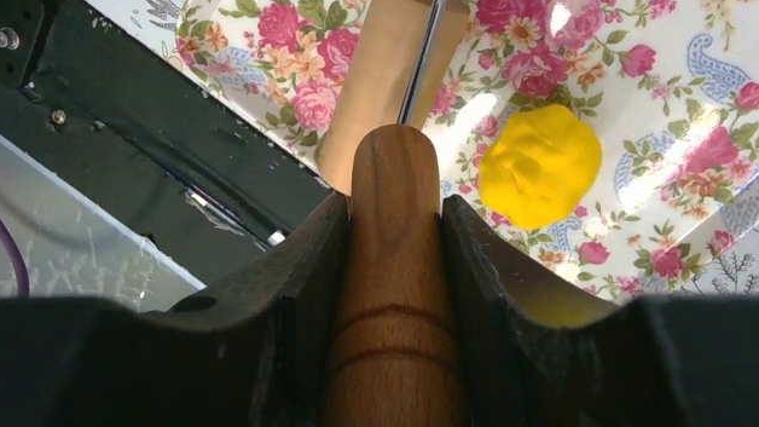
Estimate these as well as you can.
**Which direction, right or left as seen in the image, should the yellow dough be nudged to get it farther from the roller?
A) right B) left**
A) right

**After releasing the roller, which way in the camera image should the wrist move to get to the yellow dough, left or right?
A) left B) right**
B) right

